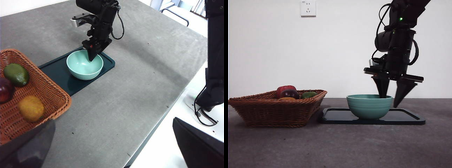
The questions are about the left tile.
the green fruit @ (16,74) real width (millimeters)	49
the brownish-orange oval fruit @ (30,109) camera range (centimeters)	39
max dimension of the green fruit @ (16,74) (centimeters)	8
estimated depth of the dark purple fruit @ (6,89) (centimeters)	41
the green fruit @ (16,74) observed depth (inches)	18
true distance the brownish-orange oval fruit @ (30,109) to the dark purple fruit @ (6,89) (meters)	0.09
